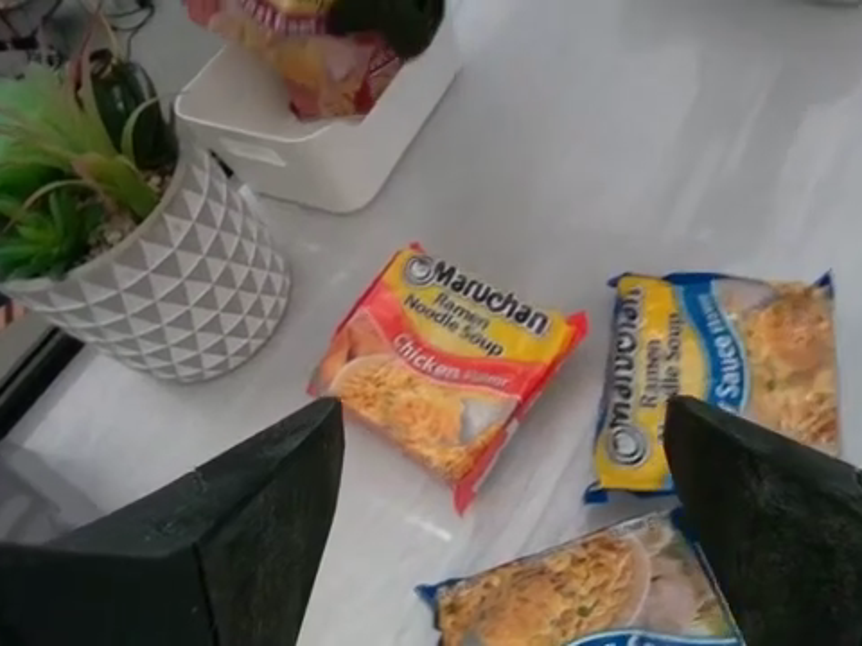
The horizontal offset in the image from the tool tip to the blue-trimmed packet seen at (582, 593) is 1.6 in to the right.
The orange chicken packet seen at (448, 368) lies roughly 8.1 in from the fingertips.
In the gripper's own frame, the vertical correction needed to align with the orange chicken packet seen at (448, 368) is 2.9 in down.
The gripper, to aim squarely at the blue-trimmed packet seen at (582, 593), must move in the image down.
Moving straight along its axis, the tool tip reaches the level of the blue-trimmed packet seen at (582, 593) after 3.8 in.
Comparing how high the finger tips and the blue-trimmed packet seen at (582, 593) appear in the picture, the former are higher.
